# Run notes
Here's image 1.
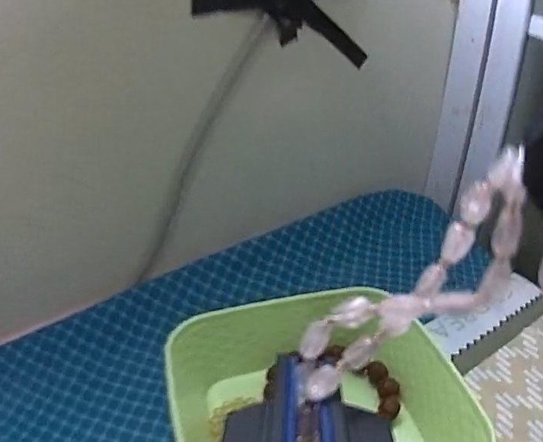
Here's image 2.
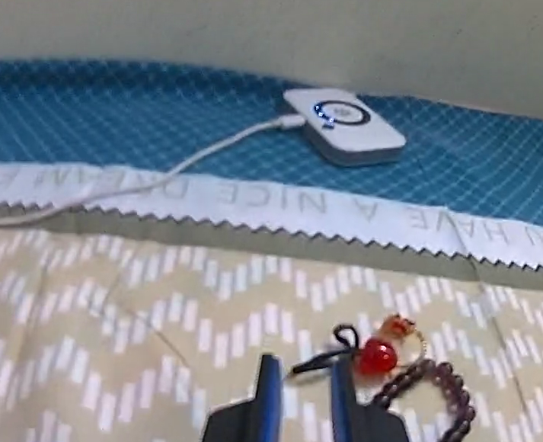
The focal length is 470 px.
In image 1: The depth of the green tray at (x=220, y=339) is 12.7 inches.
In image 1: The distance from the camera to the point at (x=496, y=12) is 17.8 inches.
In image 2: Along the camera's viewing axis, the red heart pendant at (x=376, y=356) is 6.9 inches out.
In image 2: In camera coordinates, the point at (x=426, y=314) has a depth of 8.2 inches.
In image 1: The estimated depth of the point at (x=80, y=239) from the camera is 13.9 inches.
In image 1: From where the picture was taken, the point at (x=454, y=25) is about 19.7 inches away.
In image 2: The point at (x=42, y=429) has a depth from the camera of 5.6 inches.
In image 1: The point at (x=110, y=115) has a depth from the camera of 12.8 inches.
